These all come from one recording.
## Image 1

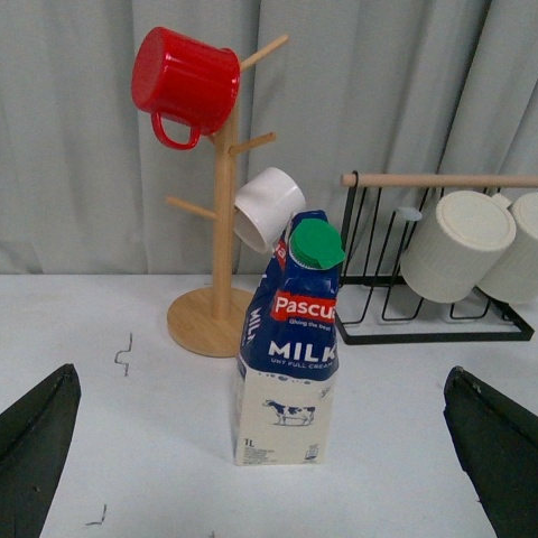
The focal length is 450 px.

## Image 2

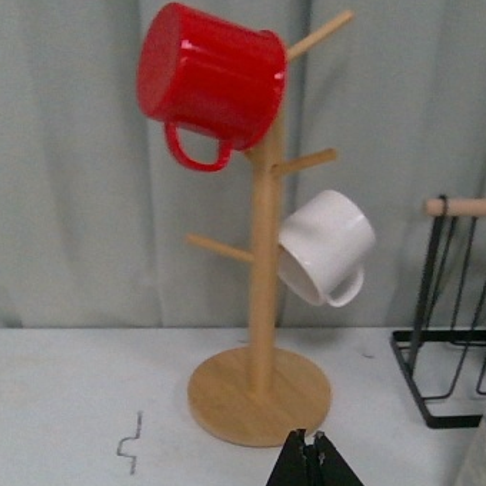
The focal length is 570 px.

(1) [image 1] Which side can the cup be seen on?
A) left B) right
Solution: A) left
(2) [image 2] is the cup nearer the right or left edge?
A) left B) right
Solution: B) right
